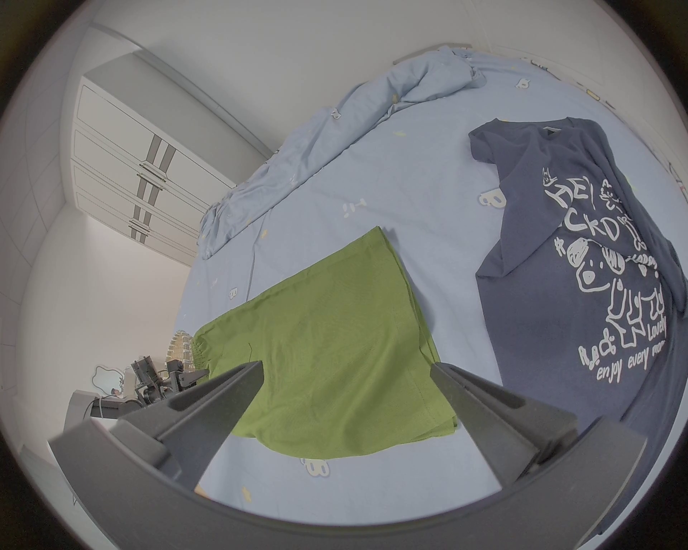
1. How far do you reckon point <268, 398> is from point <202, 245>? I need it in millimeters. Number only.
957
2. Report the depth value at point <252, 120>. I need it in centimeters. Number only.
107
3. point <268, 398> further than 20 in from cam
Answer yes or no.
No.
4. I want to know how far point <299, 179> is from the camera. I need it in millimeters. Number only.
493
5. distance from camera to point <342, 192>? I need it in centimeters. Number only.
36
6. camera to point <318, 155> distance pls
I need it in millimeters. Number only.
462
